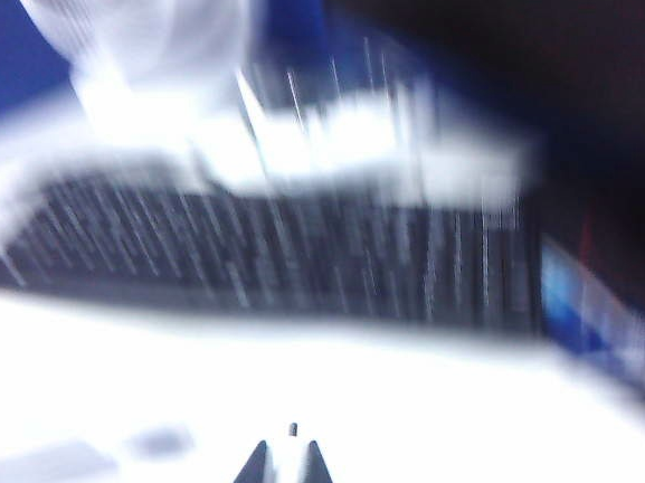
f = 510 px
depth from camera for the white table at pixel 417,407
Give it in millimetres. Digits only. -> 328
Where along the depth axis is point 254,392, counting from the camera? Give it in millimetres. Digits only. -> 343
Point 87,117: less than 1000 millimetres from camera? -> yep
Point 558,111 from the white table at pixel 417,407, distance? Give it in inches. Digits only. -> 8.1
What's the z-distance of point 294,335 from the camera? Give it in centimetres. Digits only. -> 37.1
